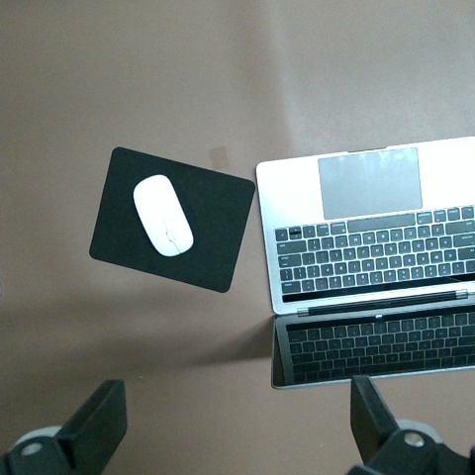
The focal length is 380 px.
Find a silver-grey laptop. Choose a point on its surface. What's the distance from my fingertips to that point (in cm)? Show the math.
Where the fingertips would meet: at (240, 386), depth ~ 16.4 cm
Silver-grey laptop: at (383, 223), depth ~ 52.3 cm
Forward = object depth - fingertip depth = 52.3 - 16.4 = 35.9 cm
Right of the fingertips ~ 17.3 cm
Down from the fingertips ~ -8.8 cm
Distance = sqrt(forward**2 + right**2 + down**2) = sqrt(35.9**2 + 17.3**2 + (-8.8)**2) = 40.8 cm
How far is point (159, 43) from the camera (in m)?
0.52
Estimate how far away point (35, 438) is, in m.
0.11
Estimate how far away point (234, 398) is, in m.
0.56
